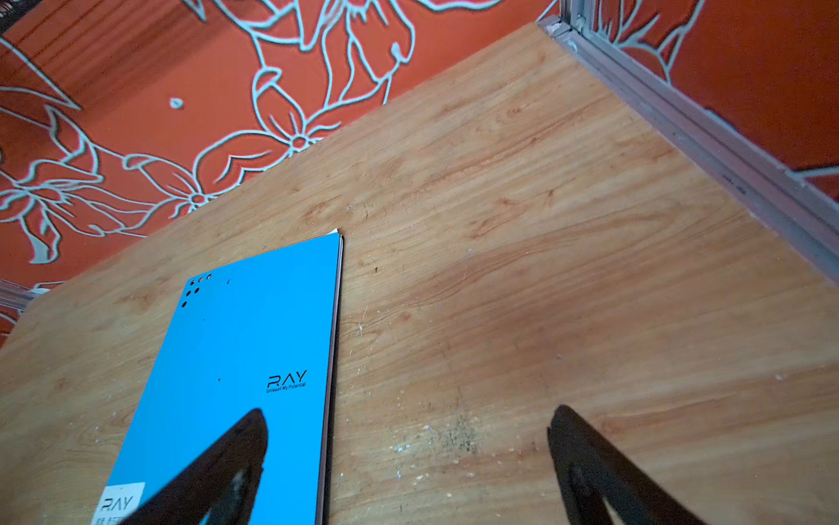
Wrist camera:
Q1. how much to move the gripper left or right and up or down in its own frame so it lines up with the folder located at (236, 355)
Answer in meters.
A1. Move the gripper 0.178 meters to the left and 0.139 meters down.

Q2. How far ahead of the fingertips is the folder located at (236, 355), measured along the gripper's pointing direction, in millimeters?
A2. Around 170 millimeters forward.

